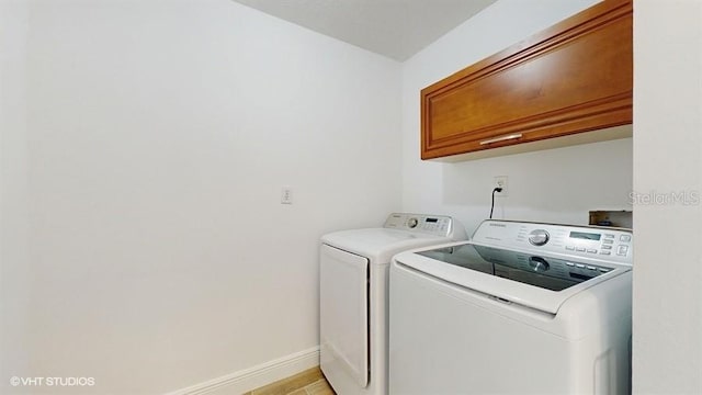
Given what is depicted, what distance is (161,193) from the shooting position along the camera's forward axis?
4.43 ft

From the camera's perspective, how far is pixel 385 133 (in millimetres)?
2141

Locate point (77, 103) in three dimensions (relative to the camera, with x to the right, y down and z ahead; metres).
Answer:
(-1.23, -0.42, 1.19)

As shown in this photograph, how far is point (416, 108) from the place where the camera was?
2.10m

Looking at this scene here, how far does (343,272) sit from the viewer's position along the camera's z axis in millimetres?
1387

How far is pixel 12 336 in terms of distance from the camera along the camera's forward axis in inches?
37.8

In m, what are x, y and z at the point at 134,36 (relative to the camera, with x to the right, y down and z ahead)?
(-1.06, -0.79, 1.29)

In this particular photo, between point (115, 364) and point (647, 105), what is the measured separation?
2.10m

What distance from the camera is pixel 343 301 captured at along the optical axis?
1393 millimetres

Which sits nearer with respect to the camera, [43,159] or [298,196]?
[43,159]

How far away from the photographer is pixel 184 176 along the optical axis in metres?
1.40

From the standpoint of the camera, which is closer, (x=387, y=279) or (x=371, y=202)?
(x=387, y=279)

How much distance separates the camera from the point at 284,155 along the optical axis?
1.68m

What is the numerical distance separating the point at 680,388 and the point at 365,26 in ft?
6.66

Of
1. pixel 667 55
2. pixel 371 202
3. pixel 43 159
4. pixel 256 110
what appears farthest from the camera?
pixel 371 202

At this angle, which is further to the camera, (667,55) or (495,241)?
(495,241)

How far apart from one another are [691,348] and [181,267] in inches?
69.4

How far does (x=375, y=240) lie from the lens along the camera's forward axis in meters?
1.41

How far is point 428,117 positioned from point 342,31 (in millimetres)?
862

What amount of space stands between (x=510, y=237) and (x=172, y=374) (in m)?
1.85

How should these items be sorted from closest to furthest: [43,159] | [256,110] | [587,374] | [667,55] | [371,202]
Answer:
[667,55] < [587,374] < [43,159] < [256,110] < [371,202]

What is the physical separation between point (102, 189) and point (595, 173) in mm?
2283

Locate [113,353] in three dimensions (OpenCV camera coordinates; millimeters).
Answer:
(-1131, 745, 1259)
